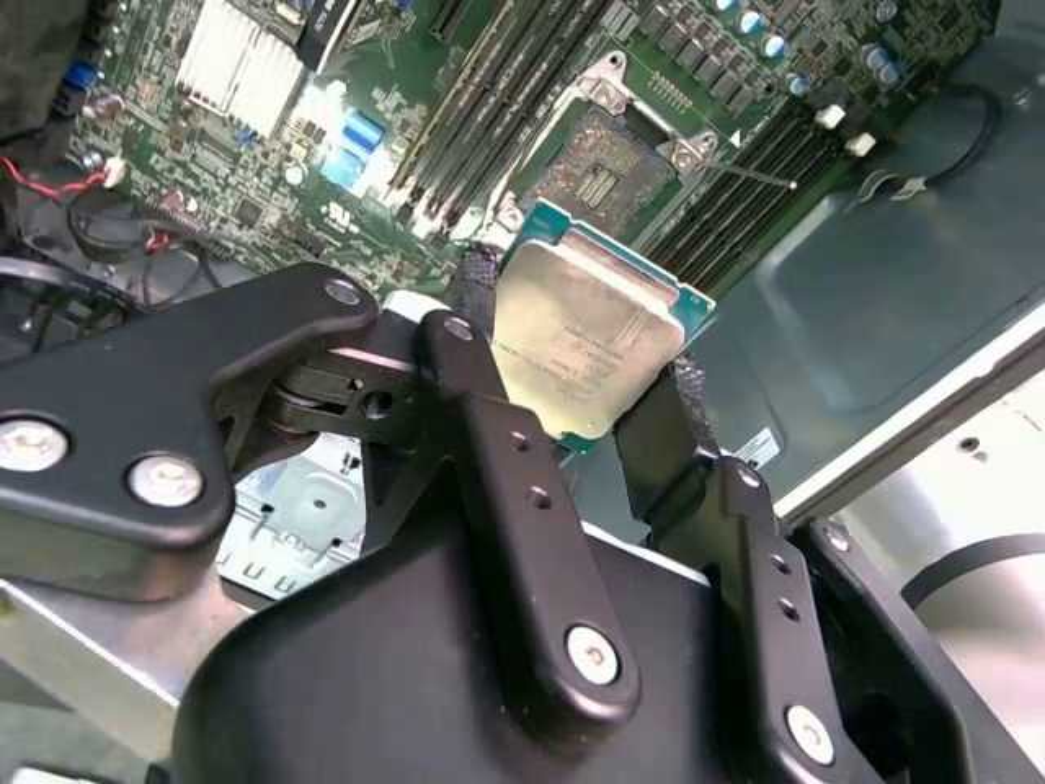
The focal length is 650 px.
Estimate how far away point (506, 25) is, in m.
0.271
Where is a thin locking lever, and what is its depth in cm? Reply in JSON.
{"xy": [763, 175], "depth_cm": 30.3}
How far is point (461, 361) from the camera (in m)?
0.102
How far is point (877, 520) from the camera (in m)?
0.380
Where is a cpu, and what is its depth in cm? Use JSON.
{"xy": [588, 340], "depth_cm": 14.3}
